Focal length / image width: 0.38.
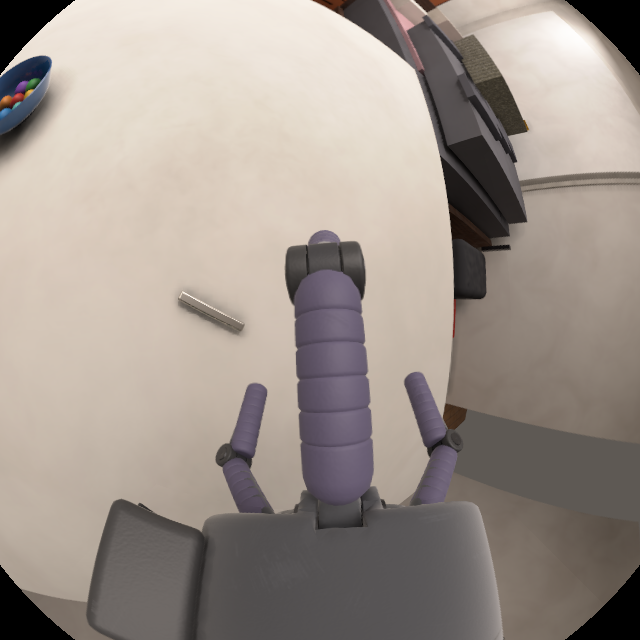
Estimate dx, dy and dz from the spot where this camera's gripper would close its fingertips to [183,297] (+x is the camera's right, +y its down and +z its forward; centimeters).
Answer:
(-13.7, -3.8, 7.4)

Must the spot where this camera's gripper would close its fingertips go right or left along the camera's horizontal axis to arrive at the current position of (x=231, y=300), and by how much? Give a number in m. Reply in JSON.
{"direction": "left", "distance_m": 0.100}

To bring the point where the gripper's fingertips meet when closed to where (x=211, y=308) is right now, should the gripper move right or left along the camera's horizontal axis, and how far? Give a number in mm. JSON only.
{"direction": "left", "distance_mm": 114}

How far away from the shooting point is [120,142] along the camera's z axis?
0.15 m

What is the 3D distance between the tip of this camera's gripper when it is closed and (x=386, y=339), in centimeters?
28.0

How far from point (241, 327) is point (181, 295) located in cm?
7.0

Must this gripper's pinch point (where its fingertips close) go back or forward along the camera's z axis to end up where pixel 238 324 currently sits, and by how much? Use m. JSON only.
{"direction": "forward", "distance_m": 0.108}

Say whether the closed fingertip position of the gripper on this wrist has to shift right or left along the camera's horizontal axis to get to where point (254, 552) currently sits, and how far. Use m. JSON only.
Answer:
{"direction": "left", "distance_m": 0.018}

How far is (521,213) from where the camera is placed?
111.1cm

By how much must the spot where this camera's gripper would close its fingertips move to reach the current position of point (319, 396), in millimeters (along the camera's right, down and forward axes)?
(-7, -3, -93)

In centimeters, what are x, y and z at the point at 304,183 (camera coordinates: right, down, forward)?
(-2.0, -17.9, 28.4)

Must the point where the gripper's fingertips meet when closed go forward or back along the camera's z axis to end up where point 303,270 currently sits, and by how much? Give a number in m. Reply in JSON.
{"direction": "back", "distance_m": 0.085}

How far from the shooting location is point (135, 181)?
16.8 centimetres

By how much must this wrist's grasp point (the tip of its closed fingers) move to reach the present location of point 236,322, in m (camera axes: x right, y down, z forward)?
(-0.092, -0.014, 0.107)

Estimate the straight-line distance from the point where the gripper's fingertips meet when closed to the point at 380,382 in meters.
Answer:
0.29

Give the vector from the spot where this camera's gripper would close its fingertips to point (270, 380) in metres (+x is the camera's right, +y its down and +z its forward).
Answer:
(-0.065, 0.055, 0.143)

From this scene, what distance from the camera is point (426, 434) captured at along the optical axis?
10.7 cm

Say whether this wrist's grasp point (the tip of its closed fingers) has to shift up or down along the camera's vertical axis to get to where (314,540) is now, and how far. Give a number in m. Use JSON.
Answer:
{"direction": "down", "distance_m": 0.019}
